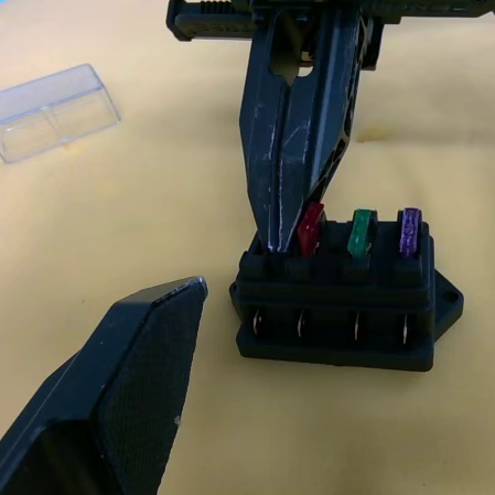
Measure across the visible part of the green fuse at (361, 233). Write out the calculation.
True size: about 1.5 cm
Opposite edges: (357, 257), (366, 209)
Size in the image = sqrt((366 - 357)^2 + (257 - 209)^2) = 49 px
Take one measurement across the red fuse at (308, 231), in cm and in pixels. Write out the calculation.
True size: about 1.6 cm
Opposite edges: (304, 256), (313, 203)
Size in the image = sqrt((313 - 304)^2 + (256 - 203)^2) = 54 px
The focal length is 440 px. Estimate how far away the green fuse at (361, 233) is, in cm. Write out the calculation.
Distance = focal length * true size / size in the image = 440 * 1.5 / 49 = 13.5 cm
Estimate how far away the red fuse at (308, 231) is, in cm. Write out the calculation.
Distance = focal length * true size / size in the image = 440 * 1.6 / 54 = 13.0 cm
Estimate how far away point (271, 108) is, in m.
0.121
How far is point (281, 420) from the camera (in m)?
0.132
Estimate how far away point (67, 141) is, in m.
0.232
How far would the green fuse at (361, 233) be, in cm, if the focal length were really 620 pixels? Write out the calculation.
Distance = focal length * true size / size in the image = 620 * 1.5 / 49 = 19.0 cm
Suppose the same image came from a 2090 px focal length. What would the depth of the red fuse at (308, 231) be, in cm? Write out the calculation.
Distance = focal length * true size / size in the image = 2090 * 1.6 / 54 = 61.9 cm
